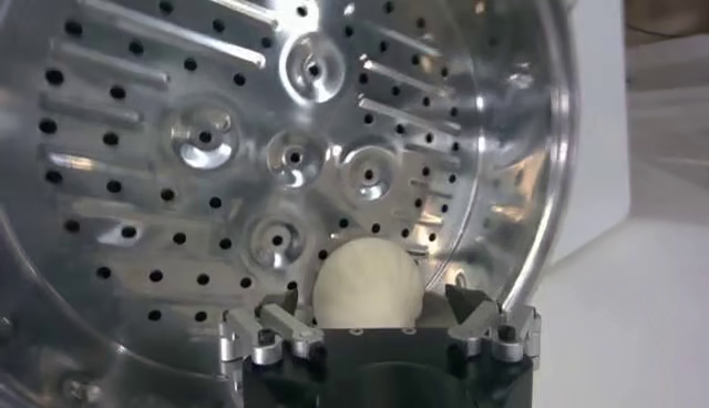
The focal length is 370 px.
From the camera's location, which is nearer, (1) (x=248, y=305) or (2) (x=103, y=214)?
(2) (x=103, y=214)

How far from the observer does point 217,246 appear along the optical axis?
0.701ft

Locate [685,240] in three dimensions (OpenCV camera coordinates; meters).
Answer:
(0.488, 0.043, 0.538)

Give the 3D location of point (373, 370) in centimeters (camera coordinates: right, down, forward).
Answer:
(0.6, 5.9, 13.4)

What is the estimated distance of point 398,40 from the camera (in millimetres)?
235

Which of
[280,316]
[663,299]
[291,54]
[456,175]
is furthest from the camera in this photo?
[663,299]

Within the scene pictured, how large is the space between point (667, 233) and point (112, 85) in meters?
0.721

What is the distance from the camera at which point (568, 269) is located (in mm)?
550

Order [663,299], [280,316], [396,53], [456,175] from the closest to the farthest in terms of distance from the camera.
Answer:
[280,316]
[396,53]
[456,175]
[663,299]

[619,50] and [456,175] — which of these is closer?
[456,175]

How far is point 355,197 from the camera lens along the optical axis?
242 mm

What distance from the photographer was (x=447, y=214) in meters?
0.273

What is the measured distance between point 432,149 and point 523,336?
14.5cm

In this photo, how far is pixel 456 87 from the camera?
25.5 cm

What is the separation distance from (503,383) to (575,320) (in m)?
0.409

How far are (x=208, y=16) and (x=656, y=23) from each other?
72.04 inches

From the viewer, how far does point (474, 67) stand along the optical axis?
0.252 metres

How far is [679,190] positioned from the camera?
0.657m

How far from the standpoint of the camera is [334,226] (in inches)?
9.46

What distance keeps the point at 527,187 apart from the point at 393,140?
0.091m

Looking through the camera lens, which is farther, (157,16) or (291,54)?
(291,54)

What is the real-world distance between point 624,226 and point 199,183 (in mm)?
667

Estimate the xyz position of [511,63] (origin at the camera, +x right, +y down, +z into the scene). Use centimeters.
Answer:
(9.7, -9.3, 23.0)
